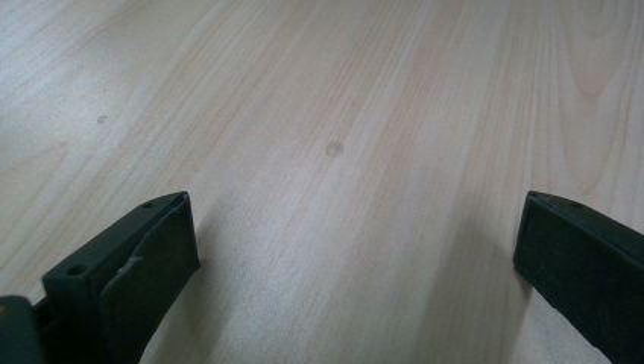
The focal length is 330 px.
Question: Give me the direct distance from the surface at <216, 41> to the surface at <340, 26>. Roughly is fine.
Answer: Somewhere around 54 mm.

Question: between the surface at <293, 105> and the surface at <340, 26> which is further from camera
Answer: Farther: the surface at <340, 26>

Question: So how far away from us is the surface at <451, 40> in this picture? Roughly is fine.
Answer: The camera is 139 mm from the surface at <451, 40>.

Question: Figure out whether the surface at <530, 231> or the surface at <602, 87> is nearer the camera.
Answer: The surface at <530, 231> is closer.

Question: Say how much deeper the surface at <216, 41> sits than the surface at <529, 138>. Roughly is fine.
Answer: Roughly 21 mm.

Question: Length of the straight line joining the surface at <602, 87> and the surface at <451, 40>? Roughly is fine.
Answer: Around 60 mm, point to point.

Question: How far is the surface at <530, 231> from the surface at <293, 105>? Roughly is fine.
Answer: Best guess: 85 mm.

